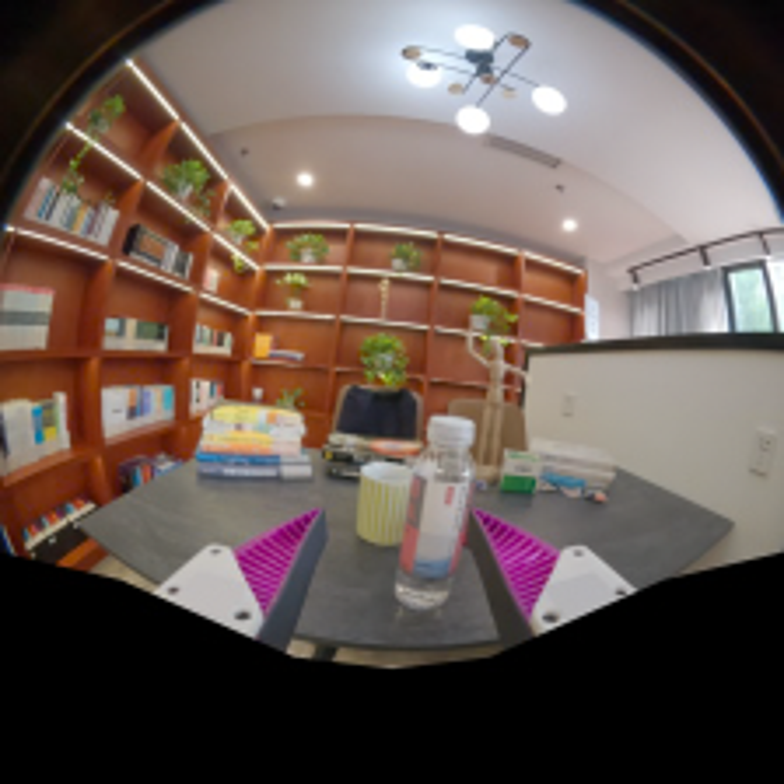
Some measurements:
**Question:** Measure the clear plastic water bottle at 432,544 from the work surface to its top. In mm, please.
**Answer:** Approximately 188 mm

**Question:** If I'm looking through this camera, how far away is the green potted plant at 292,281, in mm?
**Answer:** Approximately 2464 mm

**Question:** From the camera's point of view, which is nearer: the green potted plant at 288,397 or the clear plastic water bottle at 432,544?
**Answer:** The clear plastic water bottle

